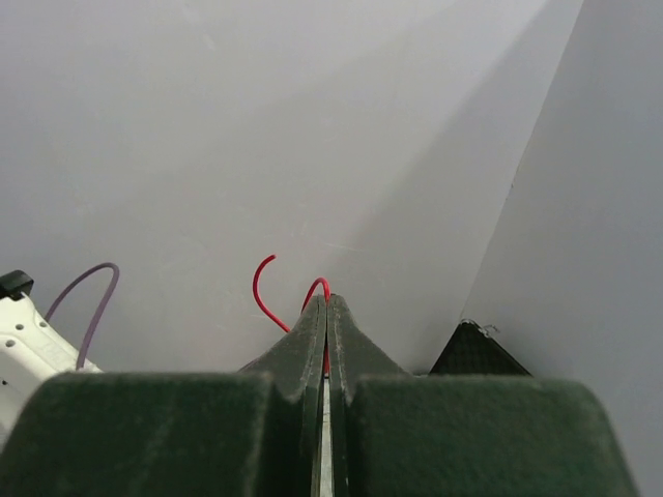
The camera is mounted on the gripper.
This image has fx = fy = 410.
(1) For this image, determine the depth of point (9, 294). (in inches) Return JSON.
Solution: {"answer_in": 16.6}
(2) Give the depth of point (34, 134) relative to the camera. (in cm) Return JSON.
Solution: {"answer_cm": 62.4}
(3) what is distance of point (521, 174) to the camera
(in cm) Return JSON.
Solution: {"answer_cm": 82.2}
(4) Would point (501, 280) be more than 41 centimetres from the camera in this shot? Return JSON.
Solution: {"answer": true}
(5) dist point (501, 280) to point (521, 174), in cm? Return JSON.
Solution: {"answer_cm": 22.3}
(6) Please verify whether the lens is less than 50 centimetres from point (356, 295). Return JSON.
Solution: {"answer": false}
